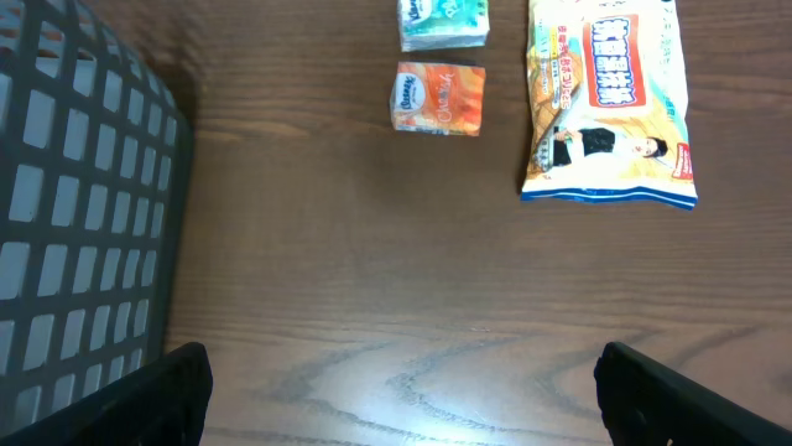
Test: the small orange packet at <438, 88> width greater than 7 inches?
=> no
Range to the small orange packet at <438, 88>?
=> 12.9 inches
What is the depth value of the small teal-green packet at <441, 24>?
=> 13.1 inches
Quick check: how far is the small teal-green packet at <441, 24> from the red label at <616, 92>?
=> 5.9 inches
